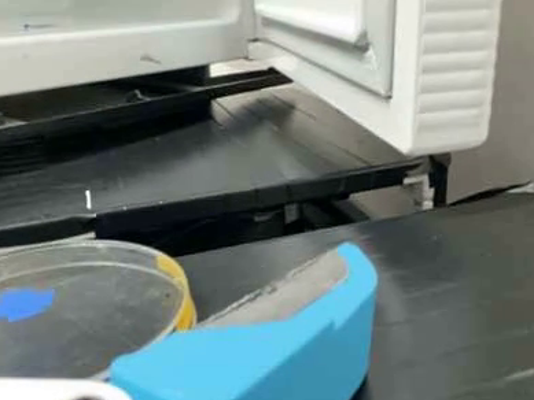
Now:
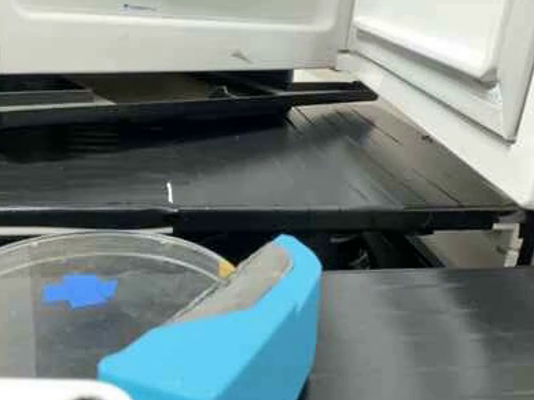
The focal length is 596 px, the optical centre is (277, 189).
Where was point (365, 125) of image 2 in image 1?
[287, 109]
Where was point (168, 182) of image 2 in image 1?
[87, 190]
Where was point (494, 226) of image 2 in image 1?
[405, 181]
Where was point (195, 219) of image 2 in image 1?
[115, 220]
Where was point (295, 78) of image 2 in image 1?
[212, 73]
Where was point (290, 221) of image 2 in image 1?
[209, 207]
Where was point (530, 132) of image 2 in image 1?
[401, 85]
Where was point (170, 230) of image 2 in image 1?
[94, 235]
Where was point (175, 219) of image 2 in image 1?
[96, 224]
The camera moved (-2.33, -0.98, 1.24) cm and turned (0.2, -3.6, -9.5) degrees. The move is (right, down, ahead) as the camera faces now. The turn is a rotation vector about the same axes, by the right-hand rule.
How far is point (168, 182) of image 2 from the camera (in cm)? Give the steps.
Same point in image 1: (87, 190)
Lens distortion: small
With the camera's turn undone = (87, 190) rotated by (-0.2, 3.6, 9.5) degrees = (130, 164)
Disparity in x = 130 - 168 = -38 px
Pixels from centre = 130 - 277 = -147 px
Depth = (focal length · move right - pixels from centre · move ahead) / disparity = (596 · (-2.33) - (-147) · 1.24) / (-38) = (-1388.68 - (-182.28)) / (-38) = -1206.4 / (-38) = 31.7 cm
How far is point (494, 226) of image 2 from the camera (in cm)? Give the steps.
Same point in image 1: (405, 181)
Lens distortion: small
With the camera's turn undone = (405, 181) rotated by (-0.2, 3.6, 9.5) degrees = (444, 208)
Disparity in x = 444 - 494 = -50 px
Pixels from centre = 444 - 277 = 167 px
Depth = (focal length · move right - pixels from centre · move ahead) / disparity = (596 · (-2.33) - 167 · 1.24) / (-50) = (-1388.68 - 207.08) / (-50) = -1595.76 / (-50) = 31.9 cm
